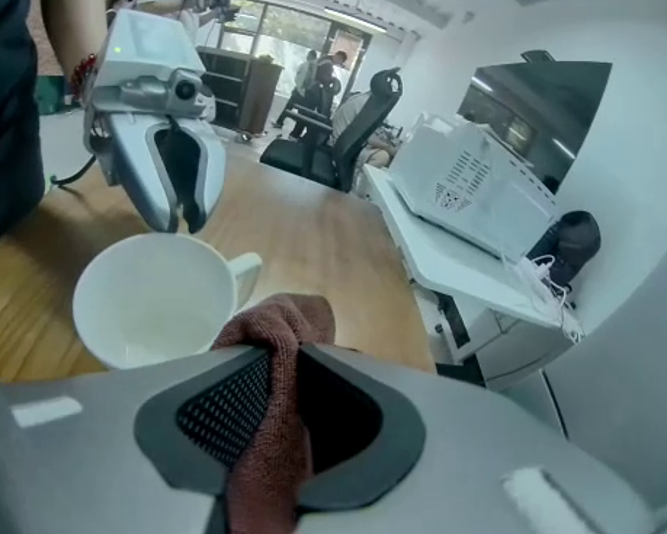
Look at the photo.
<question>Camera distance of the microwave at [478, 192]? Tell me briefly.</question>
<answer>I'd estimate 47.6 centimeters.</answer>
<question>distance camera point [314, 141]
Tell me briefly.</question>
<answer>Roughly 99.7 centimeters.</answer>
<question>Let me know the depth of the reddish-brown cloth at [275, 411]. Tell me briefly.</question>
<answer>I'd say 9.2 centimeters.</answer>
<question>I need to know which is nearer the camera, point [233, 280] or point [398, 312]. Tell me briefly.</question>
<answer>Should be point [233, 280].</answer>
